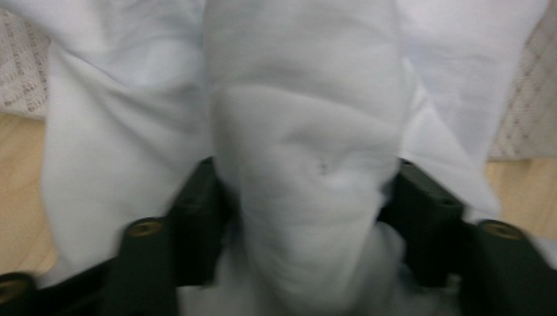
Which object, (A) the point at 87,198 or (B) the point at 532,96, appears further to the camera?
(B) the point at 532,96

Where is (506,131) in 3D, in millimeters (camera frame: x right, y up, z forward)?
(102, 12, 126)

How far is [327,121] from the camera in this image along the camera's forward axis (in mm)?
74

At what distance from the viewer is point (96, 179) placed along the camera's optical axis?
0.095 metres

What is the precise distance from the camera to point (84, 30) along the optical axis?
0.098m

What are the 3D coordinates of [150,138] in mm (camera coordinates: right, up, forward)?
(-45, 7, 99)

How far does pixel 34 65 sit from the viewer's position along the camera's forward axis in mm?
124

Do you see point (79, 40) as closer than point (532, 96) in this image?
Yes

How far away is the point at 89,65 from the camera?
9.9cm

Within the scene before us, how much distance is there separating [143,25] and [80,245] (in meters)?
0.078

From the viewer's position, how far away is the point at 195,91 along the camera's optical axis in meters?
0.102

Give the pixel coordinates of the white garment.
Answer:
(302,99)

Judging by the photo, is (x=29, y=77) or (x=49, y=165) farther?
(x=29, y=77)

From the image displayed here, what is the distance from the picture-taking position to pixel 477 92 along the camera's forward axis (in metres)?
0.108

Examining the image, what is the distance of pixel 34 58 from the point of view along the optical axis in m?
0.125

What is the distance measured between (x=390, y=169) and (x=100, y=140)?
96 millimetres

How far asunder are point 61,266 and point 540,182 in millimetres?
187

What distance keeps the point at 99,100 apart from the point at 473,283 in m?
0.120
